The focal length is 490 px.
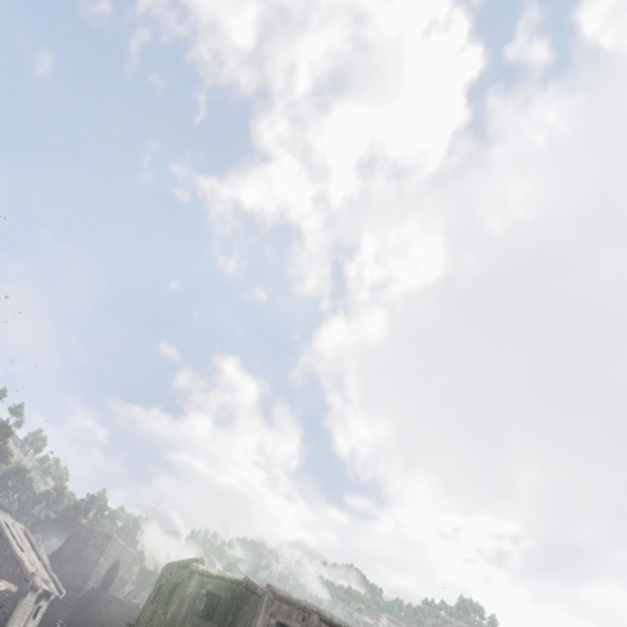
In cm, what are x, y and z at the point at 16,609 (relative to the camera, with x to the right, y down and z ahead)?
(-1841, 1841, 2745)

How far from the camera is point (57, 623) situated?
31.6 metres

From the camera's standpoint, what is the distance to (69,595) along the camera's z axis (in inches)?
1559

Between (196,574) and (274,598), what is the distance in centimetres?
338

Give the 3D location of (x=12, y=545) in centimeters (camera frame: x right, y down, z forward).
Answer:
(-1996, 1551, 2979)

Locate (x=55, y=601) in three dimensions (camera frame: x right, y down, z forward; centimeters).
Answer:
(-2272, 2554, 3938)

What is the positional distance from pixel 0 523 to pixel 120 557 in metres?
16.9

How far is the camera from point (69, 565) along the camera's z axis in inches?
1633

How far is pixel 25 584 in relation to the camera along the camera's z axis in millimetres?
28337

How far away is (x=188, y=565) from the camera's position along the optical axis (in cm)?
1926

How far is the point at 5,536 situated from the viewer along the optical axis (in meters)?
30.0

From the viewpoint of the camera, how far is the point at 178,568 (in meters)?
20.4

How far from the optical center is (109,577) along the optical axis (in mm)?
45592

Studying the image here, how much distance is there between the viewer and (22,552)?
30481 mm
